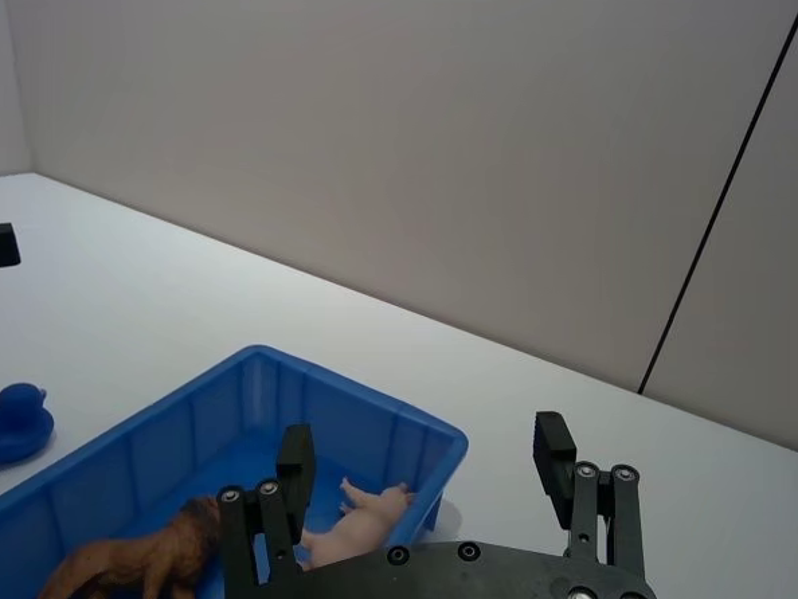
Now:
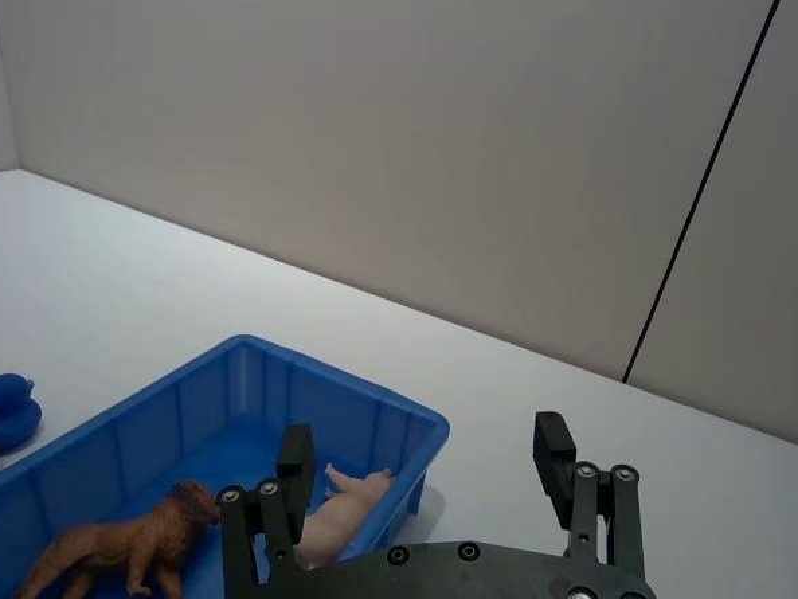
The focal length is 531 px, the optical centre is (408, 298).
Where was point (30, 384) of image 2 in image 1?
[42, 394]
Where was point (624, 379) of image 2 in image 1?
[639, 390]
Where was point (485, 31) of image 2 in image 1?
[502, 38]
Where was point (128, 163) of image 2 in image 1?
[140, 169]
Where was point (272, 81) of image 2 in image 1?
[285, 87]
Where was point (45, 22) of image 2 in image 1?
[59, 29]
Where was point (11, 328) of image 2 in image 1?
[24, 336]
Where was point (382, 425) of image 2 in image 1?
[398, 439]
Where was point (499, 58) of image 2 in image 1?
[515, 65]
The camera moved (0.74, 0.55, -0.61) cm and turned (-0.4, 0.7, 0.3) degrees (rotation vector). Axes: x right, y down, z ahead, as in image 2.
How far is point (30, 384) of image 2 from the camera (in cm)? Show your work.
In image 1: (42, 394)
Lens distortion: small
With the camera's turn undone = (42, 394) rotated by (0.4, -0.7, -0.3) degrees = (33, 393)
Parallax in y = 393 − 384 = 9 px, too small to triangulate
Estimated depth ≈ 37.4 cm
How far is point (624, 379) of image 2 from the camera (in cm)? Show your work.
In image 1: (639, 390)
Lens distortion: small
With the camera's turn undone = (639, 390) rotated by (0.4, -0.7, -0.3) degrees = (632, 385)
Parallax in x = 632 − 624 = 8 px, too small to triangulate
Estimated depth ≈ 55.4 cm
